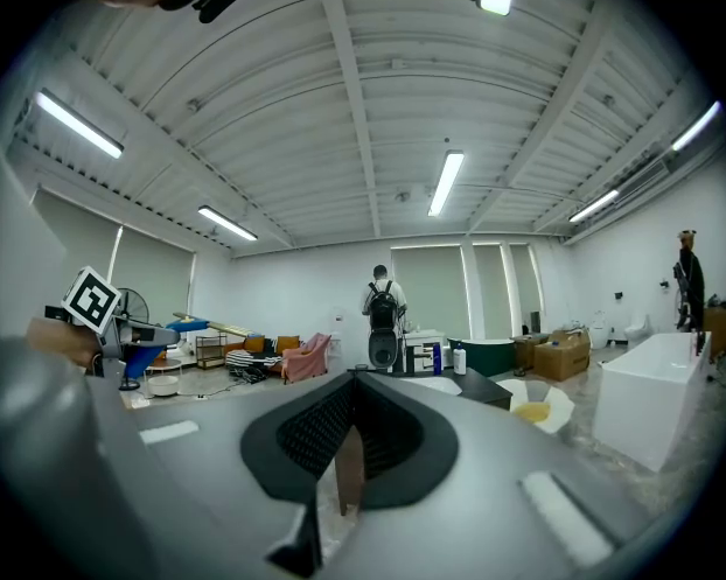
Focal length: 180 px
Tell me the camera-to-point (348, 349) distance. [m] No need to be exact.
3.3 m
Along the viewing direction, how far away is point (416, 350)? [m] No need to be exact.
2.7 m
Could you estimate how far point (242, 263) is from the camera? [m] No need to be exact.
3.9 m
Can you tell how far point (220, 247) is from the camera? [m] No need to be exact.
3.5 m
